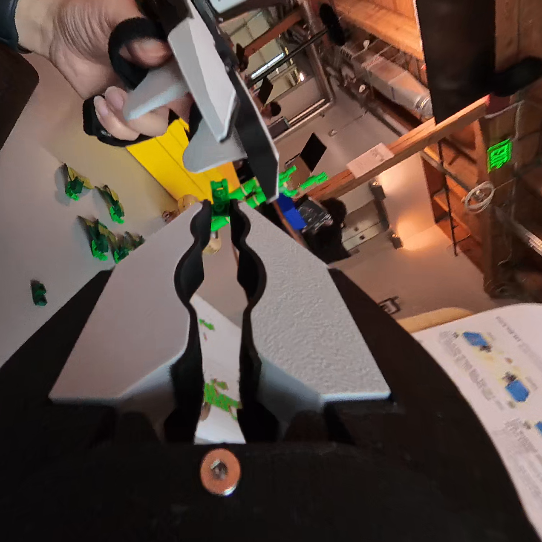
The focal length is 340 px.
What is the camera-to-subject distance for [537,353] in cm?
56.8

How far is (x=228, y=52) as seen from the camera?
21.0cm

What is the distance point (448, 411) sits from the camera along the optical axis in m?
0.07

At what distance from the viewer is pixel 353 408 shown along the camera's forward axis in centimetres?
6.8

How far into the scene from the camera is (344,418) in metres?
0.07

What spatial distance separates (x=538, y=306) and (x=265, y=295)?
0.69 m

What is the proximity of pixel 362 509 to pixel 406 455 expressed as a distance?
0.01 metres

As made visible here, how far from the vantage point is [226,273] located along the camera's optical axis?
665mm

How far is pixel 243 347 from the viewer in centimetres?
7.8

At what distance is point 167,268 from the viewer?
93mm

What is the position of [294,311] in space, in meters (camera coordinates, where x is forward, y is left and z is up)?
(0.085, -0.004, -0.009)

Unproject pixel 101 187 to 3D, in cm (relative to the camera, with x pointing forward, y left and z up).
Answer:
(38.5, 21.0, 10.3)

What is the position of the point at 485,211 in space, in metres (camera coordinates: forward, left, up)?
(5.100, -2.862, 0.871)

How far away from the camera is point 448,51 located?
9.861 feet
